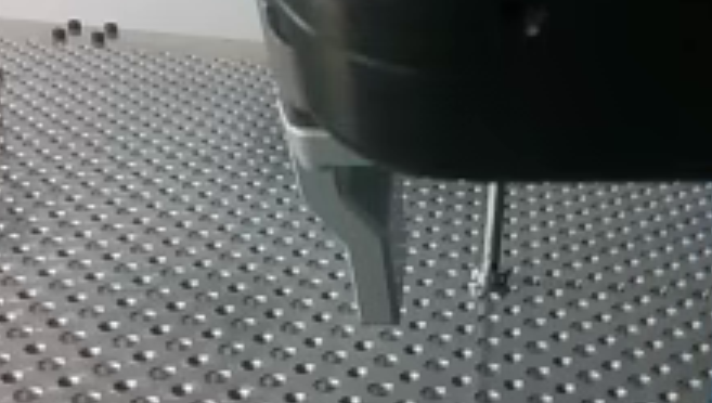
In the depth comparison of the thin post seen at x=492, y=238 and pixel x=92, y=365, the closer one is pixel x=92, y=365.
